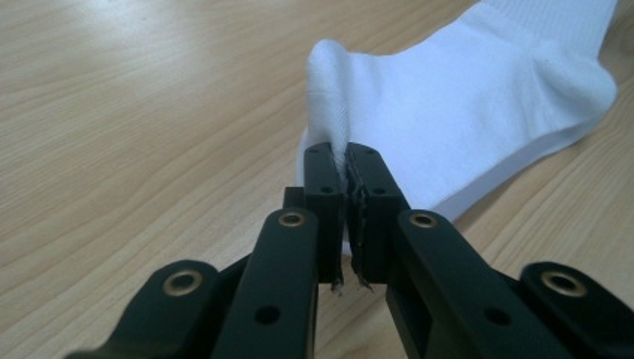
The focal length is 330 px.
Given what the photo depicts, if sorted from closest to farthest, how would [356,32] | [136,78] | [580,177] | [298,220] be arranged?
[298,220], [580,177], [136,78], [356,32]

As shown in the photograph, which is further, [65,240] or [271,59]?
[271,59]

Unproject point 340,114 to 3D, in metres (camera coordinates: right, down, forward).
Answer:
(0.008, -0.023, 0.117)

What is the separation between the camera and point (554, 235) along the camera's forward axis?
0.156 meters

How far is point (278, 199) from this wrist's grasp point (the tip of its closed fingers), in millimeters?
59

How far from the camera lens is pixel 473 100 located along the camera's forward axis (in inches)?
6.51

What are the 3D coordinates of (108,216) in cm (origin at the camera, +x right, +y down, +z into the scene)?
(-10.0, 1.7, 15.5)

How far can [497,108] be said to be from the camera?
0.166 metres

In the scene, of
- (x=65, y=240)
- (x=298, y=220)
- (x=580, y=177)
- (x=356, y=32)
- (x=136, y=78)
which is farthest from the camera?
(x=356, y=32)

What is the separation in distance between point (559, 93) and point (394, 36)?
110mm

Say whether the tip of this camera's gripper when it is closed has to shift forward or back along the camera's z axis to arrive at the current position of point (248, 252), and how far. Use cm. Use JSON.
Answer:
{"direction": "forward", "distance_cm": 3.7}

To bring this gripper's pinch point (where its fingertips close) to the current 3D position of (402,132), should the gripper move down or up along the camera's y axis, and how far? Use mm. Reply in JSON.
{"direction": "up", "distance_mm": 23}

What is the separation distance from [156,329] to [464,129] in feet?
0.489

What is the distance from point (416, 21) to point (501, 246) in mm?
172

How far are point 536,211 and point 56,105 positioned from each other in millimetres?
272

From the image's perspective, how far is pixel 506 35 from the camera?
187mm

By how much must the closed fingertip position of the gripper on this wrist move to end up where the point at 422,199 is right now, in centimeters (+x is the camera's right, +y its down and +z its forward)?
(3.4, 0.6, 2.3)

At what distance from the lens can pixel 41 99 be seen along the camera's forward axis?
7.54 inches

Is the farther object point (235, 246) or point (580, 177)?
point (580, 177)

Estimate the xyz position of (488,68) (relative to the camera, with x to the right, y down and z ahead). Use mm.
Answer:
(93, -61, 176)

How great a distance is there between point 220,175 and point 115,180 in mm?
53

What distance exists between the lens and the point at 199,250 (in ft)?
0.486

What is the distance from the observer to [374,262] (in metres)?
0.085

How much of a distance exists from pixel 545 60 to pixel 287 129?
0.478ft

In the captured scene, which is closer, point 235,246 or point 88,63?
point 235,246

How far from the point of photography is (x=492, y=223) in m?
0.158

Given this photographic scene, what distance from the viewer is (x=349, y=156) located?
106 millimetres
